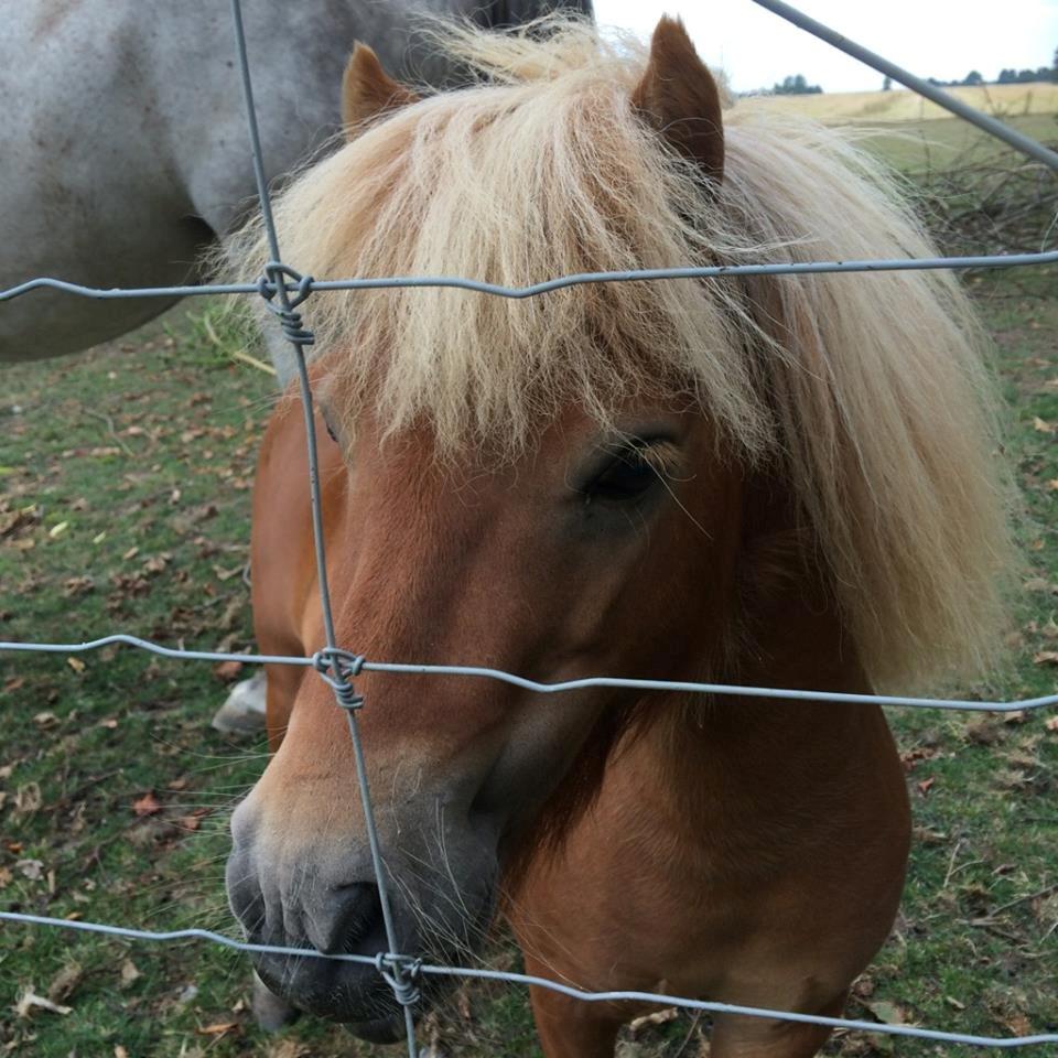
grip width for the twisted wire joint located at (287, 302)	0.020 m
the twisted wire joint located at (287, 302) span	0.038 m
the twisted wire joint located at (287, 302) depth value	0.639 m
